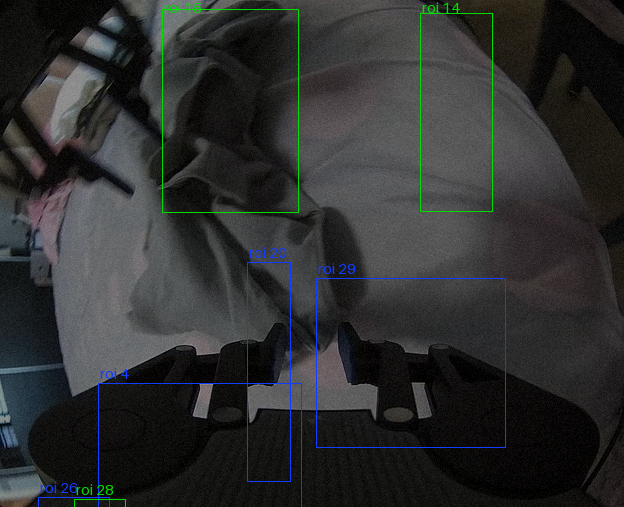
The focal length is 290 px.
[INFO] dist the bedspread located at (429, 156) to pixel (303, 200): 8 centimeters.
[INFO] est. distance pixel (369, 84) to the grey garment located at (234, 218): 12 centimeters.
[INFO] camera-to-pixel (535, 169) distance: 10 centimeters.
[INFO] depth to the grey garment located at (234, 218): 17 centimeters.
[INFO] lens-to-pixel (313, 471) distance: 4 centimeters.
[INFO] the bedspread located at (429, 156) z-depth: 13 centimeters.
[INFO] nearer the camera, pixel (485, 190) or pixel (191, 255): Pixel (485, 190).
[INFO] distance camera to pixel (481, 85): 12 centimeters.
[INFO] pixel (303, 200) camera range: 17 centimeters.
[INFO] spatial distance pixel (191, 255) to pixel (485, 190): 18 centimeters.
